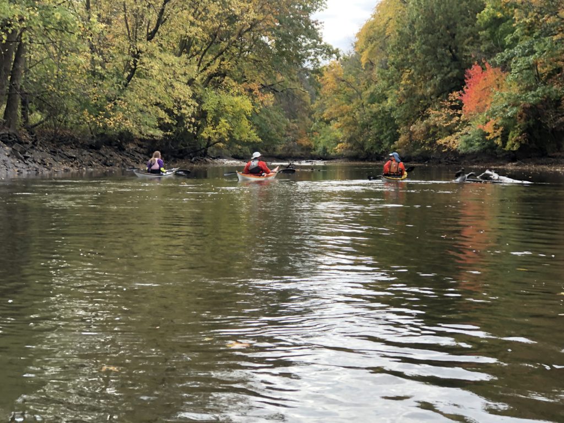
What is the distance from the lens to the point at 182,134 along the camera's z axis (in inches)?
2152

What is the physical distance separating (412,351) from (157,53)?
3950 cm

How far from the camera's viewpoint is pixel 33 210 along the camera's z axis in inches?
636

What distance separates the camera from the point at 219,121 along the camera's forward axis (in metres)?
53.6

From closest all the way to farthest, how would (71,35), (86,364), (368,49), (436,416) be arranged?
(436,416) → (86,364) → (71,35) → (368,49)

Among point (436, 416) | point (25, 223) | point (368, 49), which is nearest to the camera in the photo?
point (436, 416)

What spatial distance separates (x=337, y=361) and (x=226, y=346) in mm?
901

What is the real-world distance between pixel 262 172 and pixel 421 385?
2724cm

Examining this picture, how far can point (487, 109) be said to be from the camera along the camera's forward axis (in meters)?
44.2

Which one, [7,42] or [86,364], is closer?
[86,364]

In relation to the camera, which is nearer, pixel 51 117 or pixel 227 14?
pixel 51 117

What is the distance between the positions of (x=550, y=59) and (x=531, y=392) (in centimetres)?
3659

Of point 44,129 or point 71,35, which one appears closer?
point 71,35

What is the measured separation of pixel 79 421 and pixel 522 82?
130ft

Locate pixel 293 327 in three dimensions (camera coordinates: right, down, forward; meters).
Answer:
(0.10, 0.98, 5.93)

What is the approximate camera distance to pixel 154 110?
43.1 metres

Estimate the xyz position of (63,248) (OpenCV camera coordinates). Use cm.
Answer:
(-324, 55, 1044)

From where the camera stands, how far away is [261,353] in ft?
17.1

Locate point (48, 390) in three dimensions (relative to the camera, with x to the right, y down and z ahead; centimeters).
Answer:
(-146, 112, 440)

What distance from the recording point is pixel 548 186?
2619 centimetres

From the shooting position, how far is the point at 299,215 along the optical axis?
1630 centimetres

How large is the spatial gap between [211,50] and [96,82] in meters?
16.2

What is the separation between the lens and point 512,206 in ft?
60.3
